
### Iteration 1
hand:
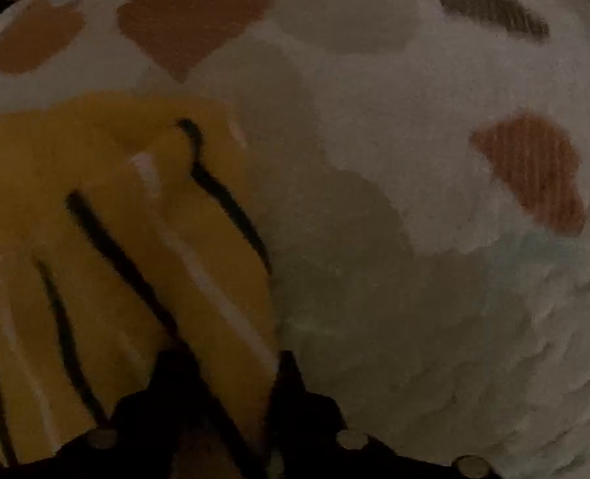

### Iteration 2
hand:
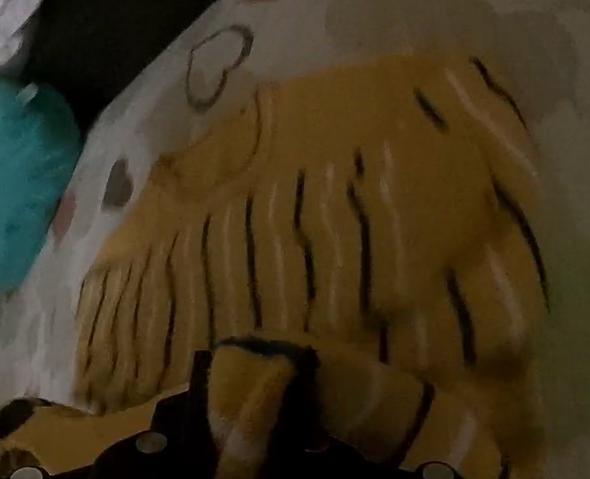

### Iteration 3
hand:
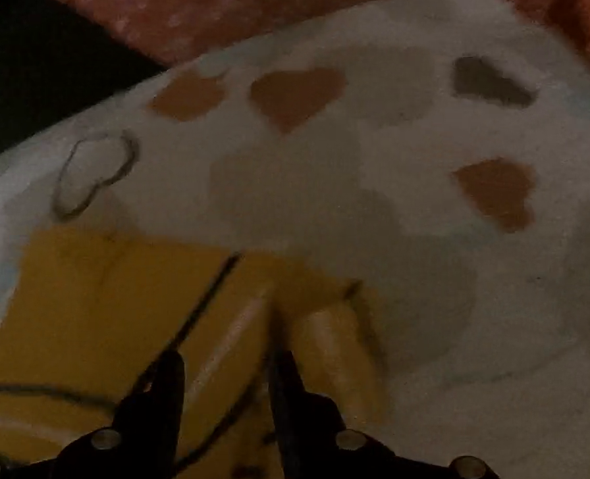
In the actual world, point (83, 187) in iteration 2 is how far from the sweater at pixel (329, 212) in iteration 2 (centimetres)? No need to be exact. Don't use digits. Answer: Forty-five centimetres.
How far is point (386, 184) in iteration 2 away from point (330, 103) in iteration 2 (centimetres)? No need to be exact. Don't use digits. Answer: Nine centimetres.
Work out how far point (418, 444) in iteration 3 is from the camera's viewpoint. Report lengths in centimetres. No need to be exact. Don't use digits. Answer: Eighteen centimetres.
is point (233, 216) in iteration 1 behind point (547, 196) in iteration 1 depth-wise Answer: No.
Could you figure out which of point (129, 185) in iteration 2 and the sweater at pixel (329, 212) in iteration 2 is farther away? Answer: Point (129, 185) in iteration 2.
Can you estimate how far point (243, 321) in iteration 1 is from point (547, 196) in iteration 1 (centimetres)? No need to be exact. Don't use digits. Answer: Thirteen centimetres.
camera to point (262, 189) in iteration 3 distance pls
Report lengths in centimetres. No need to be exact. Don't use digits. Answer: Twenty-nine centimetres.
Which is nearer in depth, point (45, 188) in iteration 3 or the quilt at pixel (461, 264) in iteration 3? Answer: The quilt at pixel (461, 264) in iteration 3.
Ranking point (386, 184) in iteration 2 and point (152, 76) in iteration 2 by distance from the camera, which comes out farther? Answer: Point (152, 76) in iteration 2.
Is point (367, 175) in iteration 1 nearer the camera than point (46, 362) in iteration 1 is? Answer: No.
